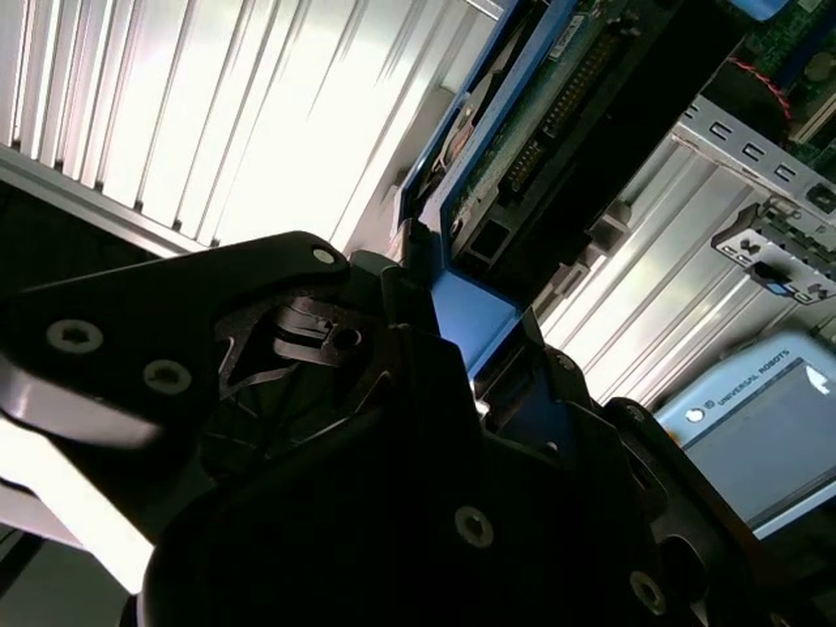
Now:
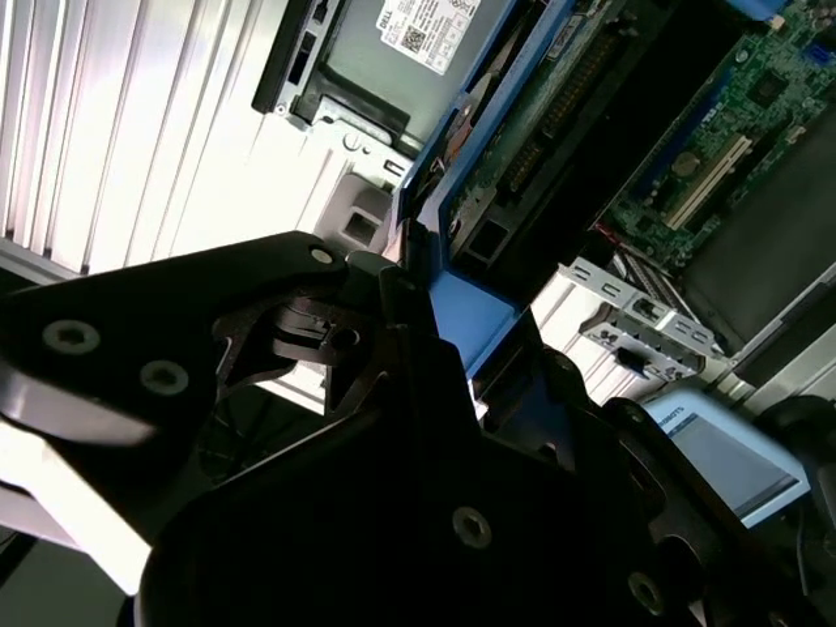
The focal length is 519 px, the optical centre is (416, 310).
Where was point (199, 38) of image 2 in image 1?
out of view
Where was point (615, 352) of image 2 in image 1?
[751, 268]
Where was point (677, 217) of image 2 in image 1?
[805, 129]
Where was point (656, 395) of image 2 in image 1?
[755, 339]
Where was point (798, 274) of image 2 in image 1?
out of view
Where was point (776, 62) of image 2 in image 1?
out of view
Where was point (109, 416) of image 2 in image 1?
on the gripper
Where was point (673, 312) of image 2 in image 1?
out of view
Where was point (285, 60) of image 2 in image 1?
out of view
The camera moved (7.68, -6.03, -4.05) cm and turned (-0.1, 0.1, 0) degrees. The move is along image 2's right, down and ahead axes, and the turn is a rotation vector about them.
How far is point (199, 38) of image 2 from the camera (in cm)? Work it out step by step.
In image 1: out of view, so can't triangulate
Estimated depth ≈ 41.5 cm
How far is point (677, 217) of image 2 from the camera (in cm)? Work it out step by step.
In image 1: (805, 129)
Lens distortion: small
Without the rotation = (805, 129) rotated by (0.1, -0.1, 0) degrees = (804, 128)
Parallax in x = 804 - 677 = 127 px
Pixels from centre = 804 - 416 = 388 px
Depth = (focal length * move right - pixels from centre * move ahead) / parallax = (519 * 7.68 - 388 * (-4.05)) / 127 = (3985.92 - (-1571.4)) / 127 = 5557.32 / 127 = 43.8 cm
